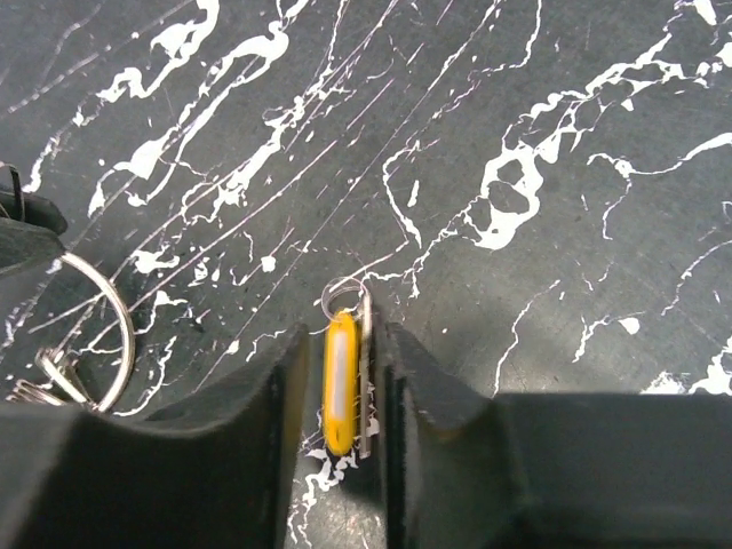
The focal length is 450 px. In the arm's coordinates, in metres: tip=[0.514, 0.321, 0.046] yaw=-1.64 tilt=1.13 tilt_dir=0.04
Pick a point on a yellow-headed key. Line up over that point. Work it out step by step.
Yellow-headed key: pixel (341, 337)
Going straight down, the gripper lands at: (344, 330)
Offset right in the image ~ -0.001 m
Offset up in the image ~ -0.003 m
Image right, in the arm's axes = (cos(yaw), sin(yaw)) = (cos(-1.64), sin(-1.64)) = (-0.069, -0.998)
Image up, in the arm's axes = (-sin(yaw), cos(yaw)) = (0.998, -0.069)
Move = offset right * image right + offset up * image up = -0.001 * (-0.069, -0.998) + (-0.003) * (0.998, -0.069) = (-0.003, 0.001) m
New position = tip + move = (0.514, 0.321) + (-0.003, 0.001) = (0.511, 0.322) m
Length of the move = sqrt((-0.003)**2 + 0.001**2) = 0.003 m
Already lined up (within 0.02 m)? 0.003 < 0.02, so yes
